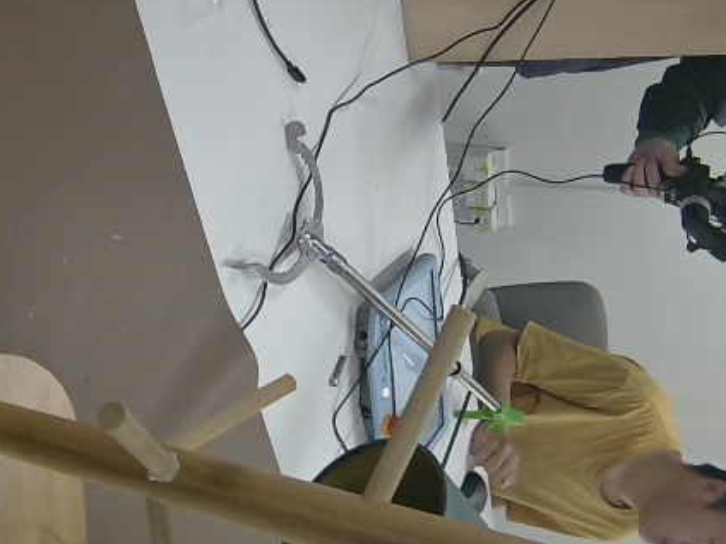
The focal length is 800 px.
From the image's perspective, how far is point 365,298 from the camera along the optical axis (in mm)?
1047

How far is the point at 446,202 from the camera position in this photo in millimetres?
1281

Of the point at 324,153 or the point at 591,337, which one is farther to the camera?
the point at 591,337

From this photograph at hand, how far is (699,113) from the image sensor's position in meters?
1.355

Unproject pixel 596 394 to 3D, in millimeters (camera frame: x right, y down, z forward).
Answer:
(467, 246, 1629)

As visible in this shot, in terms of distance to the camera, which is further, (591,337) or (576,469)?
(591,337)

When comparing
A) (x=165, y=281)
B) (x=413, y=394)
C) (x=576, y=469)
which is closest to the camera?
(x=413, y=394)

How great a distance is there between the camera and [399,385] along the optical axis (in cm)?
109.9

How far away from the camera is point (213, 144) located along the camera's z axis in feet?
2.378

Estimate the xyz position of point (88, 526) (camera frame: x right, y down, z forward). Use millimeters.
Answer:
(-168, 156, 477)

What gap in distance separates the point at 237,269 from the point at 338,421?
12.37 inches

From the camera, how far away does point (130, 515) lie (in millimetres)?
514

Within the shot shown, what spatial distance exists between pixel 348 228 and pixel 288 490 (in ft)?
2.279

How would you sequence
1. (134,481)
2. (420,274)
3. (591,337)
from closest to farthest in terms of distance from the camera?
(134,481)
(420,274)
(591,337)

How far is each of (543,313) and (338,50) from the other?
112.2 cm

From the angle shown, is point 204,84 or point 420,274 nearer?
point 204,84

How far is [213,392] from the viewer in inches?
23.00

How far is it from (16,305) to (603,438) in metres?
1.436

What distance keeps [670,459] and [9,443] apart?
147.9 centimetres

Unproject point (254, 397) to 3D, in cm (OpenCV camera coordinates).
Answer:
(-5.3, 6.2, 38.7)

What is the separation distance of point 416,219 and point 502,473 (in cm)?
58.0

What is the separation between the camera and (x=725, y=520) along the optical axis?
1.446m

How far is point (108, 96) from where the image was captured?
0.461m
